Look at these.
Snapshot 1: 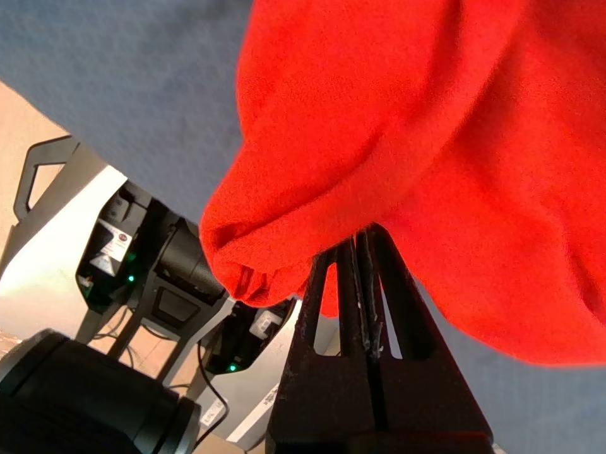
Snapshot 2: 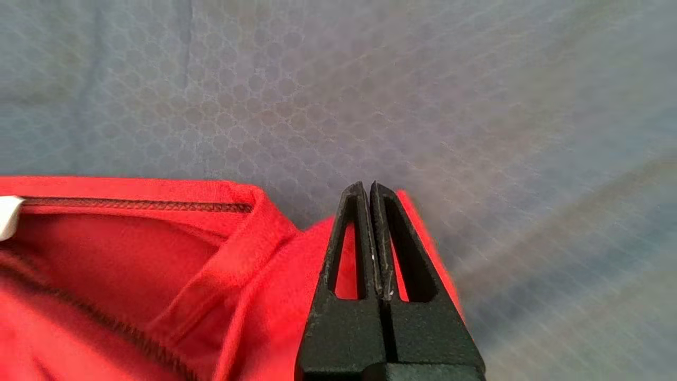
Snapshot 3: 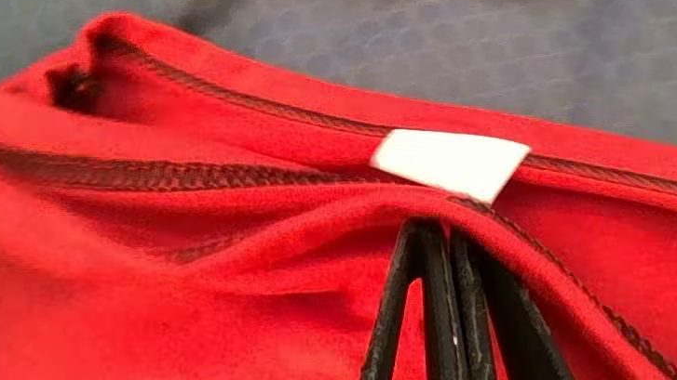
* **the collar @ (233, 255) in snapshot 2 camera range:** 4.8 in
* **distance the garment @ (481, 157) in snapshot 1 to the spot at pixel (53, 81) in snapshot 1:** 6.8 in
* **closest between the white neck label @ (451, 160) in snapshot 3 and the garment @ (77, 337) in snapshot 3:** the white neck label
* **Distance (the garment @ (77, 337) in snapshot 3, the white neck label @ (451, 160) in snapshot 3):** 3.6 in
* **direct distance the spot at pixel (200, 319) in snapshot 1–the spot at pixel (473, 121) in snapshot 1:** 25.6 in
